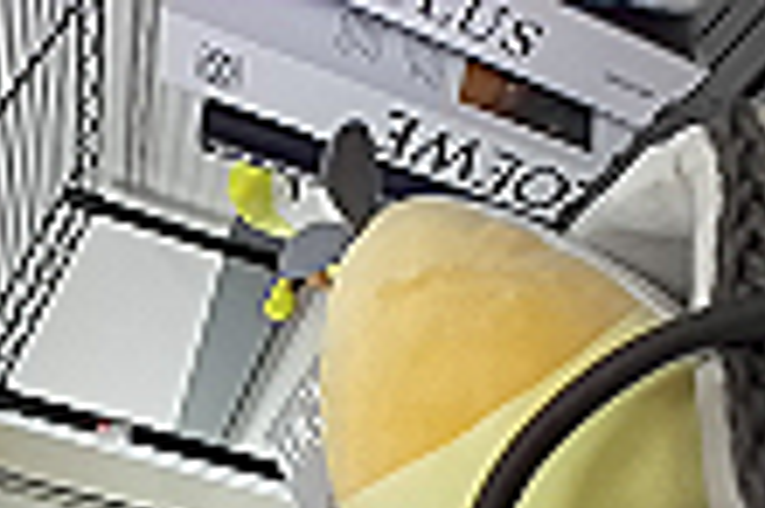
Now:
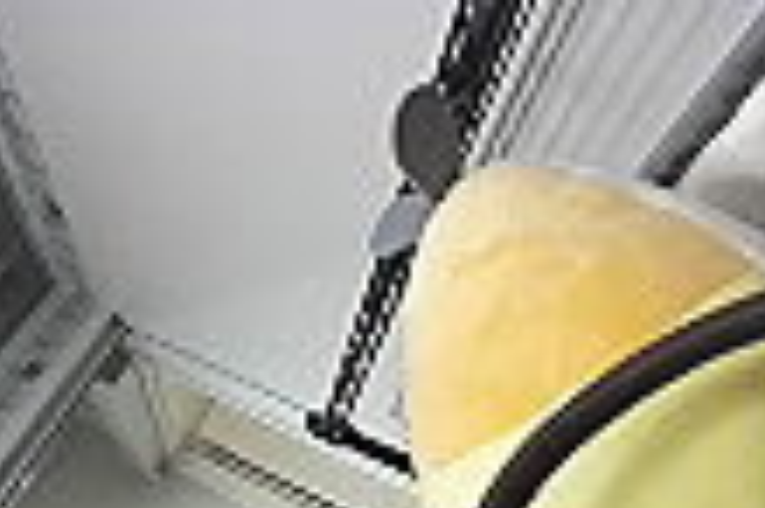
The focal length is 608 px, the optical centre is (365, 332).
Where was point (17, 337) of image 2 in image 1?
out of view
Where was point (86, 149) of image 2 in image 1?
out of view
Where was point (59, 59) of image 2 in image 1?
out of view
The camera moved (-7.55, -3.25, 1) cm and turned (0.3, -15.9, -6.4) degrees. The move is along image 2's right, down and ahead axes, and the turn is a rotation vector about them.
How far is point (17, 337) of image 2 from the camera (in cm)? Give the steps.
Match in image 1: out of view, so can't triangulate
Depth ≈ 158.9 cm
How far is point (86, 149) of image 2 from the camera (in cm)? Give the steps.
Match in image 1: out of view, so can't triangulate
Depth ≈ 114.1 cm
